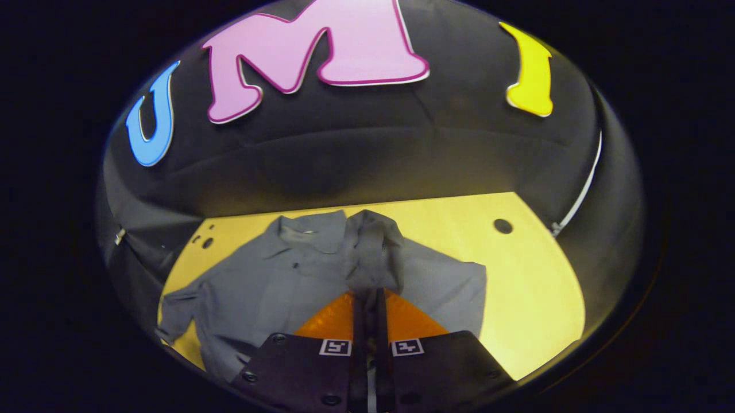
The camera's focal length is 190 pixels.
1. the camera and point <236, 180> less than 53 cm apart? Reply YES or NO.
YES
2. Between point <426, 172> and point <319, 208>, which is at greater depth?
point <319, 208>
3. Quick one: point <436, 84> or point <500, 245>, which is farther out from the camera?
point <500, 245>
4. Give me the range from the camera to point <368, 93>.
21.5 cm
5. I want to know how far point <423, 99> is from the camera.
22.4 cm
